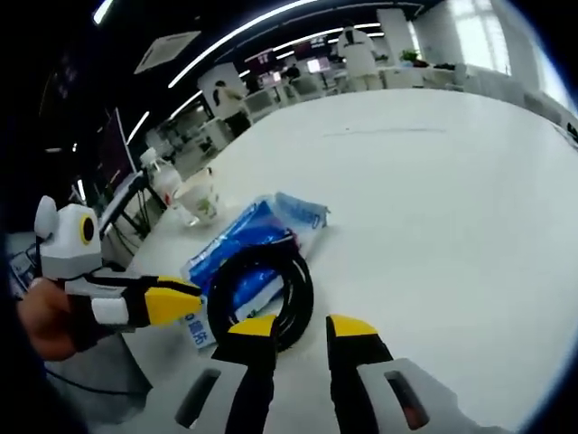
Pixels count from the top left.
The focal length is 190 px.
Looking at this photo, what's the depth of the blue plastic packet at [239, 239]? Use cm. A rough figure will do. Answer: Looking through the camera, the blue plastic packet at [239, 239] is about 22 centimetres away.
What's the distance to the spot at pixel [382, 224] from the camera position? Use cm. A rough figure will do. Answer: From where the picture was taken, the spot at pixel [382, 224] is about 20 centimetres away.
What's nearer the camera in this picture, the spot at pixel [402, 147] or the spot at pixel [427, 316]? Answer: Measured from the camera, the closer of the spot at pixel [402, 147] and the spot at pixel [427, 316] is the spot at pixel [427, 316].
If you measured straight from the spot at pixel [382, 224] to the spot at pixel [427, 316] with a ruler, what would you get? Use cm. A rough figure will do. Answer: Measured point to point, the spot at pixel [382, 224] and the spot at pixel [427, 316] are 11 centimetres apart.
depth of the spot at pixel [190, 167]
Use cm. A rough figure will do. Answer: In this image, the depth of the spot at pixel [190, 167] is roughly 351 centimetres.
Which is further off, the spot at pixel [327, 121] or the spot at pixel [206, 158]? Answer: Between the spot at pixel [327, 121] and the spot at pixel [206, 158], the greater distance from the camera belongs to the spot at pixel [206, 158].
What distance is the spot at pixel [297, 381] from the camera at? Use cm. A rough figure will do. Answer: The depth of the spot at pixel [297, 381] is 12 centimetres.
